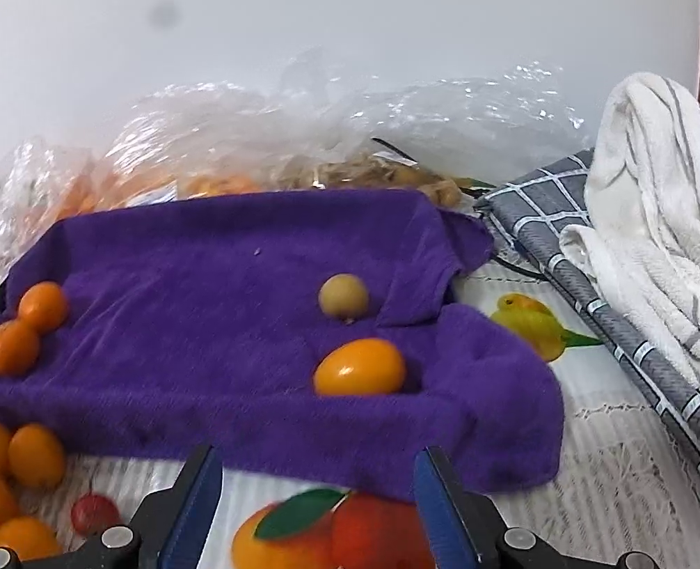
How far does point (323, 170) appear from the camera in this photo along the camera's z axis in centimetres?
36.1

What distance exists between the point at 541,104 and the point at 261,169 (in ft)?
0.785

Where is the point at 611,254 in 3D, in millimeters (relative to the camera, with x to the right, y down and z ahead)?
(160, -23, 227)

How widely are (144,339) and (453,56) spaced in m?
0.382

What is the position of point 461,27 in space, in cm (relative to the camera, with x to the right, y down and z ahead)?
(11.5, -26.2, 36.7)

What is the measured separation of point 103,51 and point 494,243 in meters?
0.441

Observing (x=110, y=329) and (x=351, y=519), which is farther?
(x=110, y=329)

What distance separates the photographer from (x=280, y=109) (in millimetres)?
362

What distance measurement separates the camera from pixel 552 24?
0.356 meters

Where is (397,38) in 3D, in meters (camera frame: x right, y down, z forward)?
(0.051, -0.247, 0.376)

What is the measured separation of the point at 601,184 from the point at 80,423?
39.1 cm

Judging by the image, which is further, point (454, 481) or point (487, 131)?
point (487, 131)

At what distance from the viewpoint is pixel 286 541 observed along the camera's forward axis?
0.486 feet

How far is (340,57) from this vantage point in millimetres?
331

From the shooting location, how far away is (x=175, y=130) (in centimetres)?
36.4

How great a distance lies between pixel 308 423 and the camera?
6.36 inches

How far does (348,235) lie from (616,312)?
196 millimetres

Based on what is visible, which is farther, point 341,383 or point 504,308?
point 504,308

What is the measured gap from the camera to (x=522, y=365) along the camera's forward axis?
0.558 ft

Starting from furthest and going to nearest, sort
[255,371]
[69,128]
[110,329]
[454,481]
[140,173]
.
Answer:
1. [69,128]
2. [140,173]
3. [110,329]
4. [255,371]
5. [454,481]

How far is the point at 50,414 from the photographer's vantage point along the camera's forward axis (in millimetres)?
166

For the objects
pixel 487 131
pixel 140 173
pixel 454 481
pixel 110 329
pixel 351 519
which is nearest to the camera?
pixel 454 481

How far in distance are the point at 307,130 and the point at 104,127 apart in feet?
0.801
